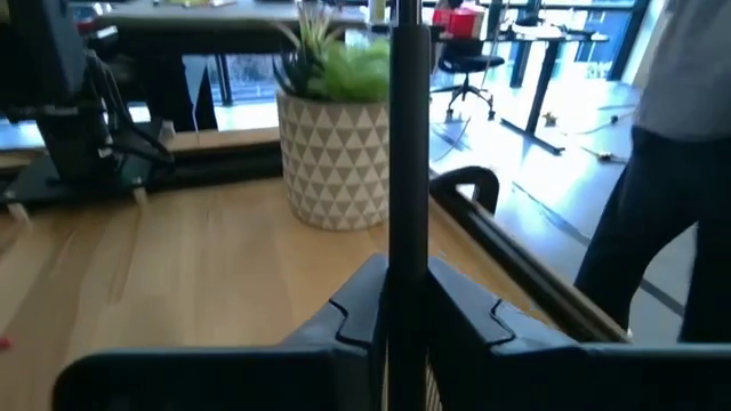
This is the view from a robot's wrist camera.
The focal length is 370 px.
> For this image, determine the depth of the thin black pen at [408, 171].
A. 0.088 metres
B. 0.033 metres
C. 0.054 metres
A. 0.088 metres
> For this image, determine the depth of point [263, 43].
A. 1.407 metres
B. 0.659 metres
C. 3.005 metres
B. 0.659 metres
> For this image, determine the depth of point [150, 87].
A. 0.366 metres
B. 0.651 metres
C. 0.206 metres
B. 0.651 metres
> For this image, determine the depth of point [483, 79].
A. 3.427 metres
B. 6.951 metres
A. 3.427 metres
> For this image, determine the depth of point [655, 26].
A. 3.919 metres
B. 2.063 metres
A. 3.919 metres
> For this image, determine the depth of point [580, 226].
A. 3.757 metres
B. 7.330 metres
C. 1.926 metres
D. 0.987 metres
C. 1.926 metres
